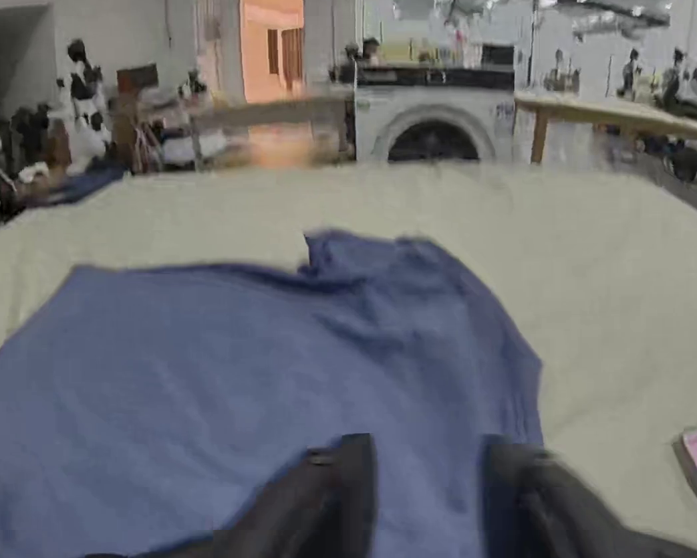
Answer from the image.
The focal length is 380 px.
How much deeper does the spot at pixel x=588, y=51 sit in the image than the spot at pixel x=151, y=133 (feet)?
4.6ft
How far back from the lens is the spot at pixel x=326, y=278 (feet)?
1.5ft
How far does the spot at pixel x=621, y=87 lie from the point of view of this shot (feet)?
15.4ft
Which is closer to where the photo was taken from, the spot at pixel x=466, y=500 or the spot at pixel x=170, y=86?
the spot at pixel x=466, y=500
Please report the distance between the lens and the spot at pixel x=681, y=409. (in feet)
0.8ft
